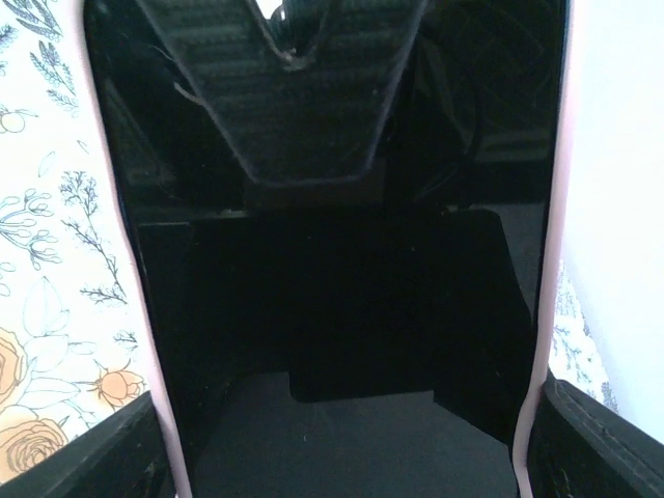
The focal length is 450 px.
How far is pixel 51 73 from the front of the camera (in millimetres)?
213

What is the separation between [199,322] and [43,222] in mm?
161

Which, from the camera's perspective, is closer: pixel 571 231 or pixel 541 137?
pixel 541 137

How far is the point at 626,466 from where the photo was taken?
6.0cm

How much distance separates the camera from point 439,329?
84 millimetres

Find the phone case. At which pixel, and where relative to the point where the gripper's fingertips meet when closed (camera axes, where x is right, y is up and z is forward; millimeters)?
(548,311), offset (36, 23, -13)

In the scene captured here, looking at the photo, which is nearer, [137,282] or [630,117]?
[137,282]

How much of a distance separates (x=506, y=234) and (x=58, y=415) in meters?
0.199

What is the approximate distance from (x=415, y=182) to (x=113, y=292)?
0.181 meters

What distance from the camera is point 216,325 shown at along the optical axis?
8.1 cm

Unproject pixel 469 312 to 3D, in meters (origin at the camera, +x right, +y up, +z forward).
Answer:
(0.026, -0.012, 0.083)

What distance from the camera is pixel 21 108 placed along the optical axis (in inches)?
8.02

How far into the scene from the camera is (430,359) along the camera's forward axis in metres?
0.085

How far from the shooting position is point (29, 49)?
0.688 feet

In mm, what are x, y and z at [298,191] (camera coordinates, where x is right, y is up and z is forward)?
(-6, 10, 74)

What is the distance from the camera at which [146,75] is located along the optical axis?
0.218 ft

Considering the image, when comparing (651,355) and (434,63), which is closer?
(434,63)

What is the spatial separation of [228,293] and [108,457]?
3.1 centimetres
